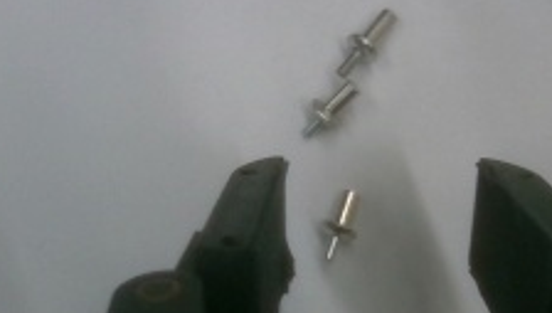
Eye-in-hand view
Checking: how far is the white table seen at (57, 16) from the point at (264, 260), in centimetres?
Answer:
9.7 centimetres
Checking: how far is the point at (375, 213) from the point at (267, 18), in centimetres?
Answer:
5.6 centimetres
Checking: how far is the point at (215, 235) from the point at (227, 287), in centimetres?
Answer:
0.8 centimetres
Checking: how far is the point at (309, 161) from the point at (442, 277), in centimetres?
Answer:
4.3 centimetres
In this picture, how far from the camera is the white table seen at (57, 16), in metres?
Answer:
0.142 metres
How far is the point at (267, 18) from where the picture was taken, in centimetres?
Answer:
13.7 centimetres
